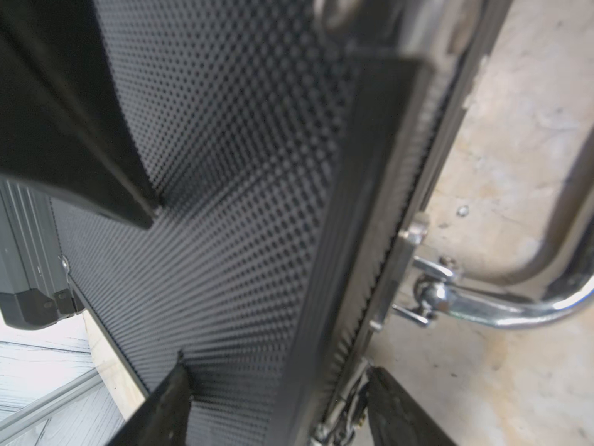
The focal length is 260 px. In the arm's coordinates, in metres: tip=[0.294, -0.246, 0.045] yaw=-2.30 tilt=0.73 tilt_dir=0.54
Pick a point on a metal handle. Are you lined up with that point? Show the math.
Metal handle: pixel (532, 311)
Going straight down, the gripper lands at: (318, 322)
Gap right in the image ~ 0.066 m
Gap up in the image ~ 0.036 m
Image right, in the arm's axes = (cos(yaw), sin(yaw)) = (cos(-2.30), sin(-2.30)) = (-0.666, -0.746)
Image up, in the arm's axes = (-sin(yaw), cos(yaw)) = (0.746, -0.666)
Move = gap right * image right + gap up * image up = 0.066 * (-0.666, -0.746) + 0.036 * (0.746, -0.666) = (-0.017, -0.073) m
Target = tip + move = (0.294, -0.246) + (-0.017, -0.073) = (0.277, -0.319) m
Distance to move = sqrt((-0.017)**2 + (-0.073)**2) = 0.075 m
Lined up (within 0.02 m)? 0.075 >= 0.02, so no
